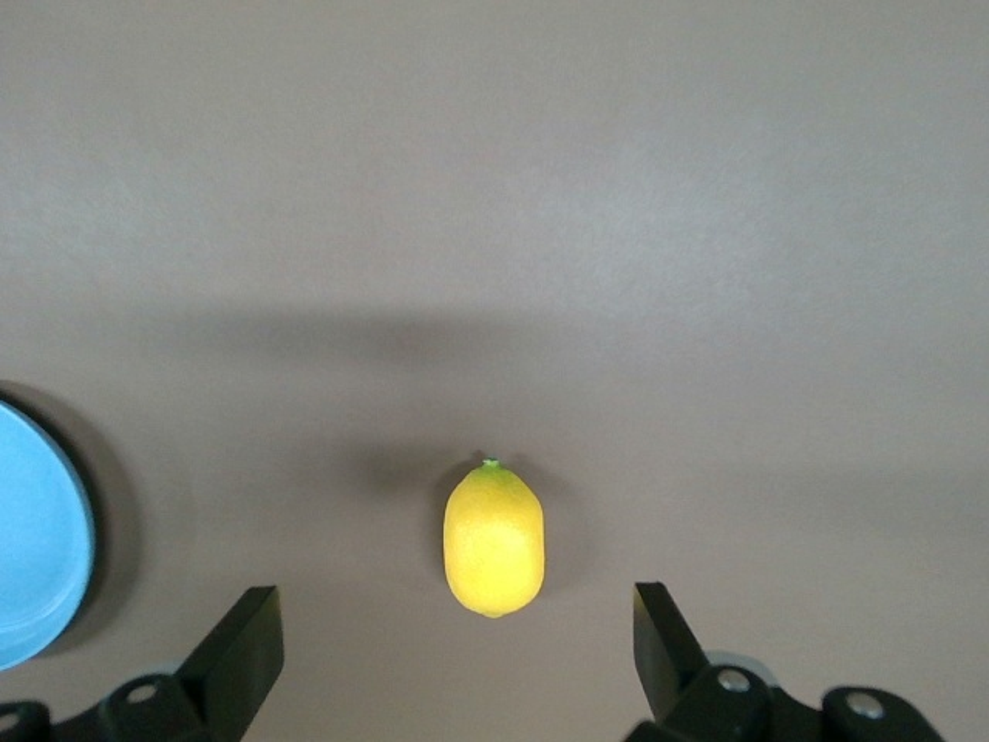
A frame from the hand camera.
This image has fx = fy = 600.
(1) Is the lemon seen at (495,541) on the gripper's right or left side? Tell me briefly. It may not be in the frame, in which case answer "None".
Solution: The lemon seen at (495,541) lies to the gripper's right.
